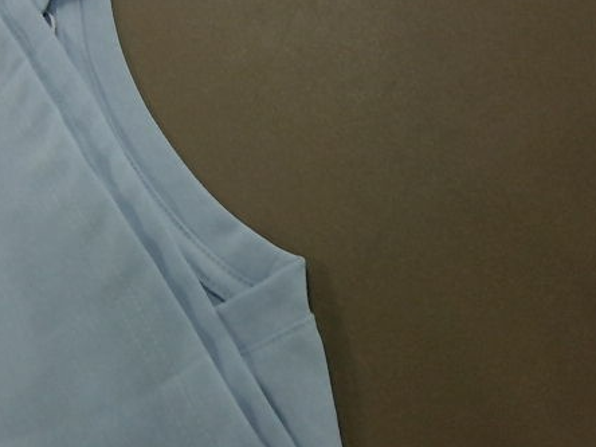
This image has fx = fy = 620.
- viewer distance to the spot at pixel (244, 173): 22.6 centimetres
- depth at the spot at pixel (11, 149): 24.5 centimetres
- nearest to cam (the spot at pixel (191, 153)|the spot at pixel (440, 434)): the spot at pixel (440, 434)
- the spot at pixel (48, 228) distance to camera: 23.0 centimetres
